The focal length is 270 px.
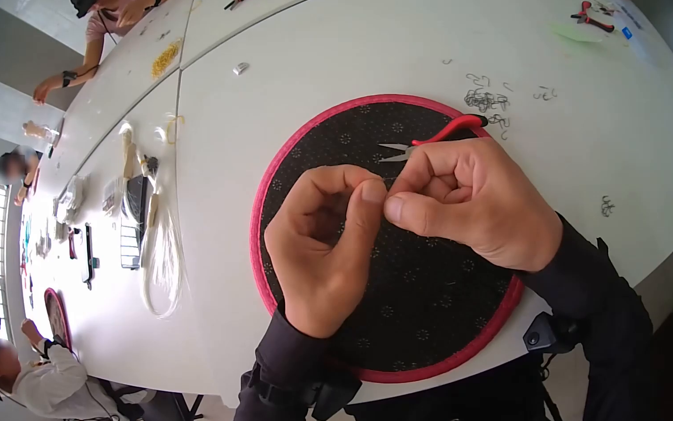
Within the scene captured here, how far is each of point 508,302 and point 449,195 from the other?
0.145 meters

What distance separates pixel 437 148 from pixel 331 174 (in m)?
0.068

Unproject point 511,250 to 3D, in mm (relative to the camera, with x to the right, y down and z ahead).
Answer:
(101, 22, 132)

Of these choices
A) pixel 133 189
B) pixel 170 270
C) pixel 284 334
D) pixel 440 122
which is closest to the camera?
pixel 284 334

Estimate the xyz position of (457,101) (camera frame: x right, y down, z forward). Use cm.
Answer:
(13.9, -12.8, 27.5)

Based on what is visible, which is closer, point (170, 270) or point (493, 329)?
point (493, 329)

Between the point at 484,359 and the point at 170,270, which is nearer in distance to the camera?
the point at 484,359

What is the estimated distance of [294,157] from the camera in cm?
29.9

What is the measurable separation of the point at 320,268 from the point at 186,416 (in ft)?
3.490

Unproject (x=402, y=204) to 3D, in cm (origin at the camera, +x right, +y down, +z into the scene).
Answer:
(3.9, -0.3, 15.6)

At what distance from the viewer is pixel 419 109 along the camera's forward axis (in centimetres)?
27.1

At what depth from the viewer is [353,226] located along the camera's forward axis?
163mm

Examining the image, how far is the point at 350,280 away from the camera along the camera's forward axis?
16.3cm

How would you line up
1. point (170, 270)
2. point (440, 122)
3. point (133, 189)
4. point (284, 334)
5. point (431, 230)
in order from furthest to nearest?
point (133, 189), point (170, 270), point (440, 122), point (284, 334), point (431, 230)

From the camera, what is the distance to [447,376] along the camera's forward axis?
0.216 metres

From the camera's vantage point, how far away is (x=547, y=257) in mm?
127

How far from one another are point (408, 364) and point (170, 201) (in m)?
0.390

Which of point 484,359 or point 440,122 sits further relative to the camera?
point 440,122

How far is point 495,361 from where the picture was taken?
20.8 cm

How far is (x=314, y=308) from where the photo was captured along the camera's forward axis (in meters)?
0.172

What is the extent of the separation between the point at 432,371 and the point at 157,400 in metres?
1.111

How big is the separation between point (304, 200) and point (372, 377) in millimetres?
189

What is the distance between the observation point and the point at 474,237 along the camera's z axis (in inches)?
5.31
